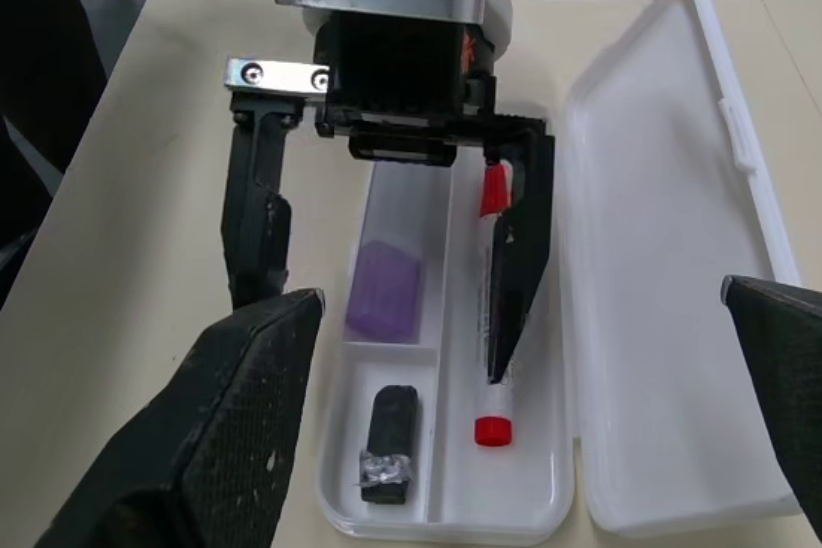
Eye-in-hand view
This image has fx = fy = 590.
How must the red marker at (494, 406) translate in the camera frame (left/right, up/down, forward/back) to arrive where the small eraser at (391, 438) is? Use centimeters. 3.6 centimeters to the left, 0.9 centimeters down and 0.8 centimeters back.
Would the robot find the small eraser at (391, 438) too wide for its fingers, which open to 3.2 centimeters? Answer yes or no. No.
